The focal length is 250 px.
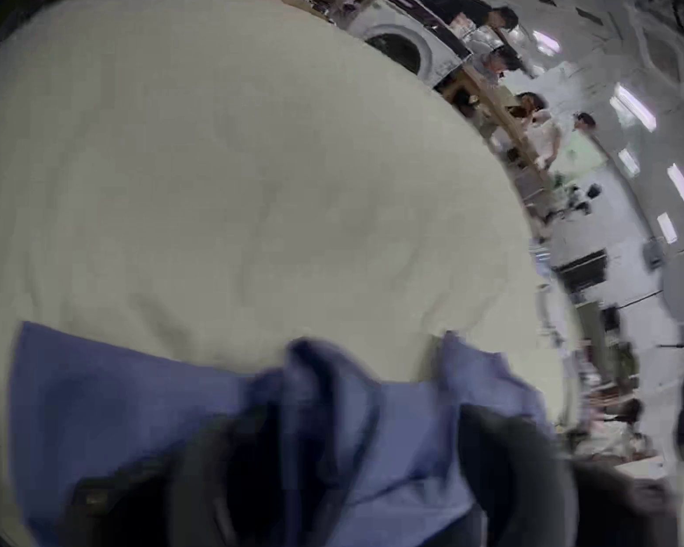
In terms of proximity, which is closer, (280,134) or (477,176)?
(280,134)

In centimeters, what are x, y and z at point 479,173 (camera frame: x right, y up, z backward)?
(34.2, 26.5, -54.5)

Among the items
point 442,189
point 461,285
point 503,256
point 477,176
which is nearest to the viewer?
point 461,285

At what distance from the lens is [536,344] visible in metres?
0.40

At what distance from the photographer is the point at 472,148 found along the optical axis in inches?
25.48

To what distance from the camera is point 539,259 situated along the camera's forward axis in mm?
682

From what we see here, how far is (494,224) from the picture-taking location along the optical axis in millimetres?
444

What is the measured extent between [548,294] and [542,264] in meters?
0.25

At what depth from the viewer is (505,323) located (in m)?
0.31

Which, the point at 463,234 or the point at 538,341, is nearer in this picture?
the point at 463,234

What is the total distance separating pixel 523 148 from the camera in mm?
1375

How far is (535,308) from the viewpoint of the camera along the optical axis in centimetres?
46.2

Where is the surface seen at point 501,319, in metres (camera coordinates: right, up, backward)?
(0.231, -0.064, -0.309)

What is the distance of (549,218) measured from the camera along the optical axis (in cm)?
302.8

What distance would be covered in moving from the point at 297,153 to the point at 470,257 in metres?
0.25

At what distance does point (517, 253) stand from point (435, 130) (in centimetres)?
34.1

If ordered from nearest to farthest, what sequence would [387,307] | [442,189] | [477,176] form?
[387,307] → [442,189] → [477,176]

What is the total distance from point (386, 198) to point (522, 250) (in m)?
0.53

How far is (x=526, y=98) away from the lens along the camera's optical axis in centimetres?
157.2

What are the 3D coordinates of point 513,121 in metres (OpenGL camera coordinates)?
(1.648, 1.573, -1.808)

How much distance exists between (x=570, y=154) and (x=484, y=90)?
4349 millimetres

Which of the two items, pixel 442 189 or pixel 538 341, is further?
pixel 538 341

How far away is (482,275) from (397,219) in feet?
0.56
